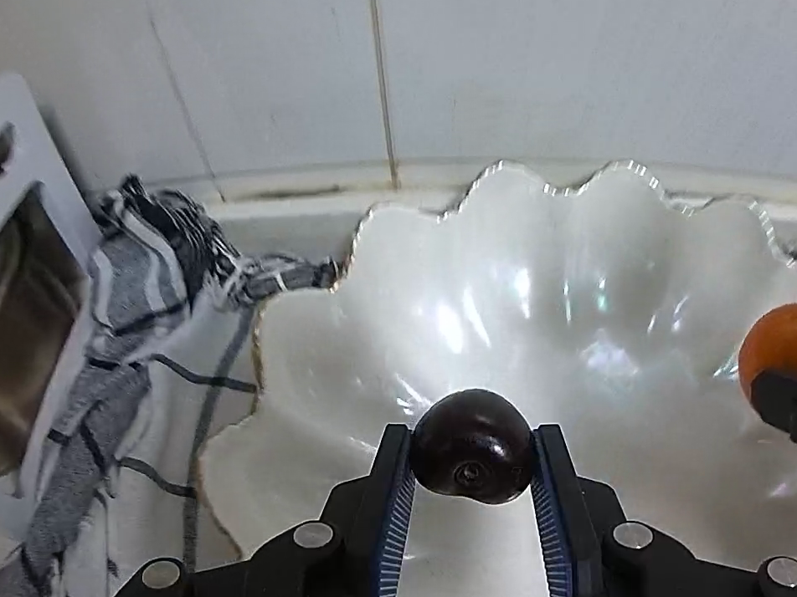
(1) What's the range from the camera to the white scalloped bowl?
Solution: 24.4 centimetres
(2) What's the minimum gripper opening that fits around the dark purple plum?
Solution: 2.7 centimetres
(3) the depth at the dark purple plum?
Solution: 10.8 centimetres
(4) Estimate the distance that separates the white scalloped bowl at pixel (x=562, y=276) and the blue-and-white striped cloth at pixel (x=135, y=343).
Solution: 22.2 centimetres
